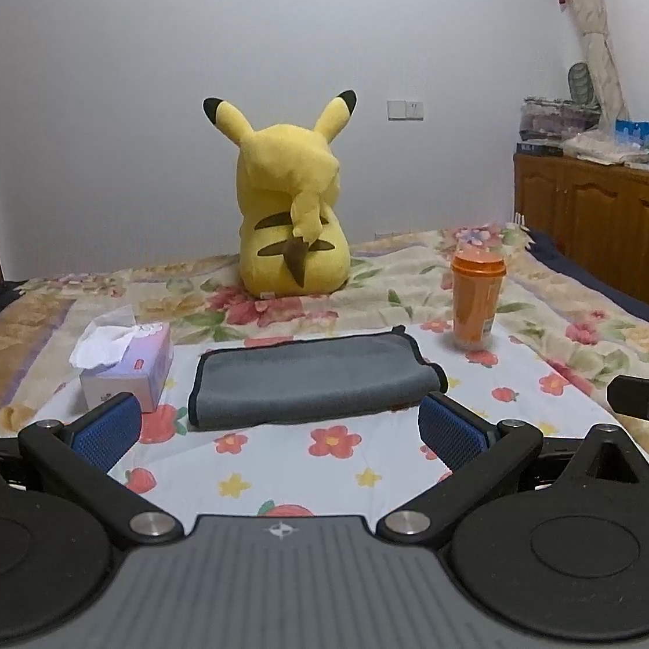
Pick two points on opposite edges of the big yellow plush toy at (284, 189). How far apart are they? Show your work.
Physical size ≈ 35.1 cm
Edge pixels: (281, 124), (290, 294)
Apparent size = √((290 - 281)² + (294 - 124)²) = 170 px
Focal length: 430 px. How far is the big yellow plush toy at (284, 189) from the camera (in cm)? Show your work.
Distance = focal length × physical size / apparent size = 430 × 35.1 / 170 = 88.8 cm
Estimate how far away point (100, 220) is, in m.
1.78
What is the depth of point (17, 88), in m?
1.52
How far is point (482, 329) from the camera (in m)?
0.57
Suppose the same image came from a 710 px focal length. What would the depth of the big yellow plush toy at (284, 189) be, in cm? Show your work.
Distance = focal length × physical size / apparent size = 710 × 35.1 / 170 = 146.6 cm
